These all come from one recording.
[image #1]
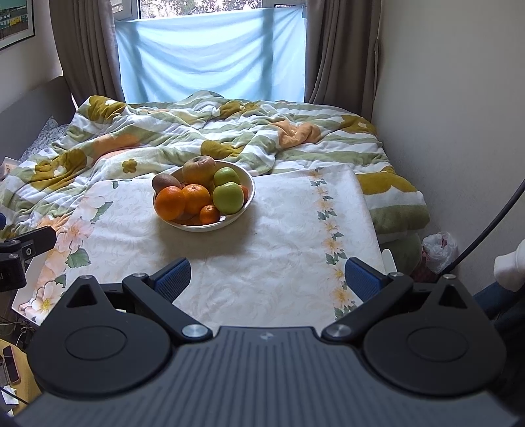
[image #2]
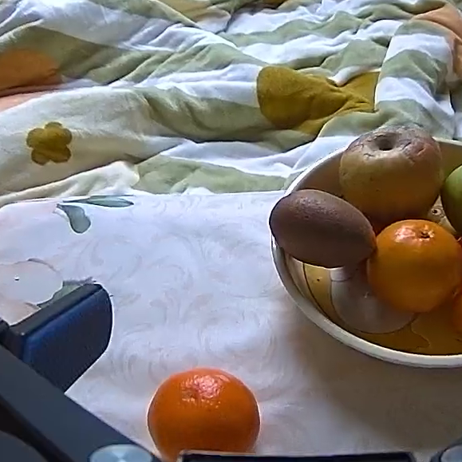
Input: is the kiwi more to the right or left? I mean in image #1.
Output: Left
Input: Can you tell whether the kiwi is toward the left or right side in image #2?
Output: Right
